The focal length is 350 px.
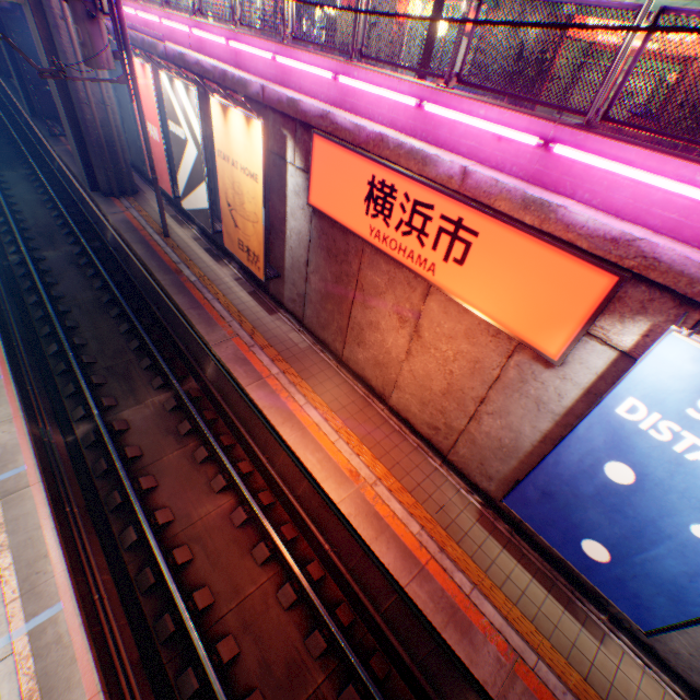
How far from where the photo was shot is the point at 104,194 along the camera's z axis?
1667 cm

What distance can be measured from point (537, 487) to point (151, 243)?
1554 centimetres

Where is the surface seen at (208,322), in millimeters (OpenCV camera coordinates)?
(-4581, -902, 11320)

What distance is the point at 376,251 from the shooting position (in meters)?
7.82

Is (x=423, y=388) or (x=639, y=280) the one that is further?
(x=423, y=388)

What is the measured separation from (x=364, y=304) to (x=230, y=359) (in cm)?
438

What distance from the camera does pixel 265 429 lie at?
944cm

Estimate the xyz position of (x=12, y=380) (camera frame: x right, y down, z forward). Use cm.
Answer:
(-837, 75, 868)

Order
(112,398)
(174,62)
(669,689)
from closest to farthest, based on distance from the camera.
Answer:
(669,689)
(112,398)
(174,62)

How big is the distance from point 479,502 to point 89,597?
7.96 m

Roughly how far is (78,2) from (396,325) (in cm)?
1207

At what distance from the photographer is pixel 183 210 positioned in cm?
1614

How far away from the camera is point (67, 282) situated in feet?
44.5

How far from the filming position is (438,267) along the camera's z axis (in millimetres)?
6578

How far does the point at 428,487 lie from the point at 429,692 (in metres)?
3.57

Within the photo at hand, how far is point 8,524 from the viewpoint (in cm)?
645

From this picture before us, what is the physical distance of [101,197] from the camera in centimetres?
1658

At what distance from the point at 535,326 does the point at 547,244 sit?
50.3 inches

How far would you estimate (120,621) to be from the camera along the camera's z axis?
6496 mm

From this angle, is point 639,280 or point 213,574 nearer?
point 639,280

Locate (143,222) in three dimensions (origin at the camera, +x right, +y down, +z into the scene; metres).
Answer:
(-9.08, -5.61, 15.41)

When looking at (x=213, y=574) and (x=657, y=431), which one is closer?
(x=657, y=431)

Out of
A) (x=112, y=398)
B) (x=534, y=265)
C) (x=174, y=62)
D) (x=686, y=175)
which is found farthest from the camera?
(x=174, y=62)
